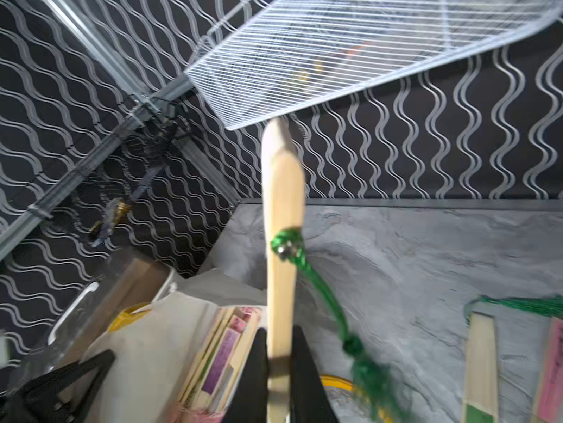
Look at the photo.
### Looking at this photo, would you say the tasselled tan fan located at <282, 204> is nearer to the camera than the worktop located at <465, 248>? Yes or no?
yes

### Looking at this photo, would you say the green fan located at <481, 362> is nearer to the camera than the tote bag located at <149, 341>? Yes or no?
yes

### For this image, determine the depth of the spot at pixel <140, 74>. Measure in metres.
0.618m

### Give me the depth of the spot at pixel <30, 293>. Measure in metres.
0.525m

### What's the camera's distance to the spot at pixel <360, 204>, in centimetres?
57.5cm

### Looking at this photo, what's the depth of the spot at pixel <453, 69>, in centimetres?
34.1cm

